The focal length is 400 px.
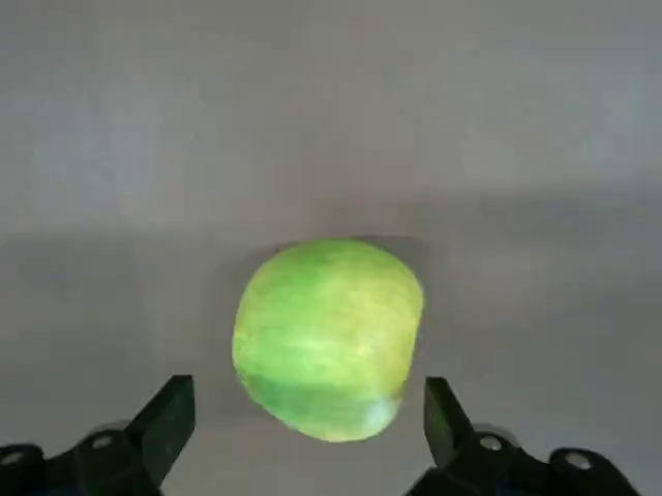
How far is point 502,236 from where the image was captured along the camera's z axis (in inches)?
7.83

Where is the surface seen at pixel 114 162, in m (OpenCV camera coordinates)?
(-0.107, -0.044, 0.194)

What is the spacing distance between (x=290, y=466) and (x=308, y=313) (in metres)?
0.128

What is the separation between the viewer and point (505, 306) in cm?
20.5

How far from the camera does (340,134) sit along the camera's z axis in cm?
19.2

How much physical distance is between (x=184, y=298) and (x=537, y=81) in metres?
0.202

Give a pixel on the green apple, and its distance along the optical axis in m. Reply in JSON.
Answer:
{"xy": [328, 339], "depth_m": 0.135}

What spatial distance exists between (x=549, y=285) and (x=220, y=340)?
17.1cm

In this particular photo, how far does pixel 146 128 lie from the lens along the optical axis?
0.192 meters

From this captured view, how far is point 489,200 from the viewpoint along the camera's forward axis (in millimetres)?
196

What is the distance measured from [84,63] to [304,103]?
10.5 centimetres

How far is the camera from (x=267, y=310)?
0.146 metres

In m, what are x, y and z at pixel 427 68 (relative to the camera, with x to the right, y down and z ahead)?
(0.044, -0.087, 0.187)

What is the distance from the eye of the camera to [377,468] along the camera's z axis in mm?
220

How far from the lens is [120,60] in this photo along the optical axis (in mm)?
187
